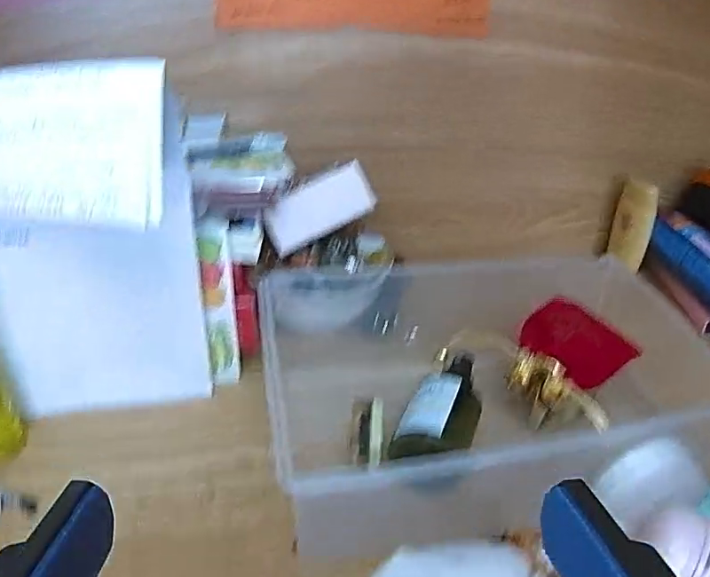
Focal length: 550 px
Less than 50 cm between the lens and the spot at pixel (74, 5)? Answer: yes
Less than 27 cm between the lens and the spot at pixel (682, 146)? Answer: no
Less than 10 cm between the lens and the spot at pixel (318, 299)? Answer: no
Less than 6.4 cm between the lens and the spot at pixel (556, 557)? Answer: no
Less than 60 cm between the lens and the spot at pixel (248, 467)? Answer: yes
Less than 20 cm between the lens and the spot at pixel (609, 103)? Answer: no
